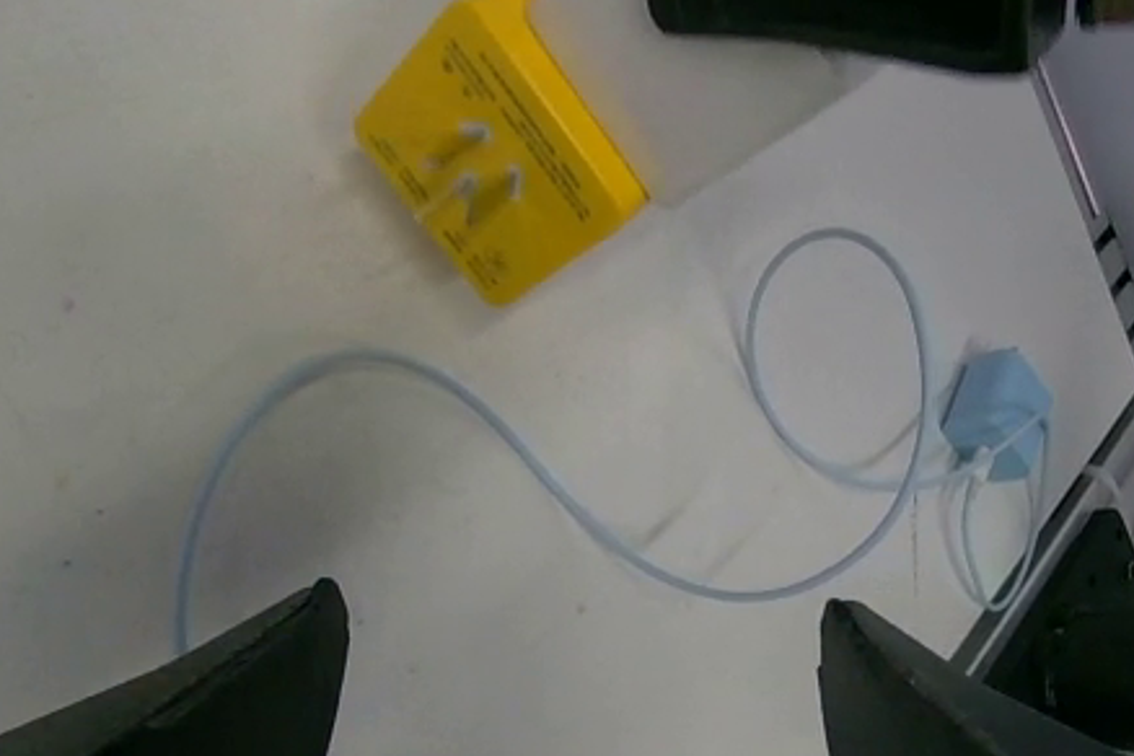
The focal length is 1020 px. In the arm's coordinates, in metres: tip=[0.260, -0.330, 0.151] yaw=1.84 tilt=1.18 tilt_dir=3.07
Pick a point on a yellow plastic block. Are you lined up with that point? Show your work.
Yellow plastic block: pixel (482, 138)
Spot straight below the gripper: (251, 639)
Offset right in the image ≈ 0.020 m
Offset up in the image ≈ 0.114 m
Image right, in the arm's axes = (cos(yaw), sin(yaw)) = (cos(1.84), sin(1.84)) = (-0.266, 0.964)
Image up, in the arm's axes = (-sin(yaw), cos(yaw)) = (-0.964, -0.266)
Move = offset right × image right + offset up × image up = 0.020 × (-0.266, 0.964) + 0.114 × (-0.964, -0.266) = (-0.115, -0.011) m
Goal = tip + move = (0.260, -0.330) + (-0.115, -0.011) = (0.145, -0.341) m
Length of the move = √((-0.115)² + (-0.011)²) = 0.116 m
Lined up (within 0.02 m)? 0.116 ≥ 0.02, so no
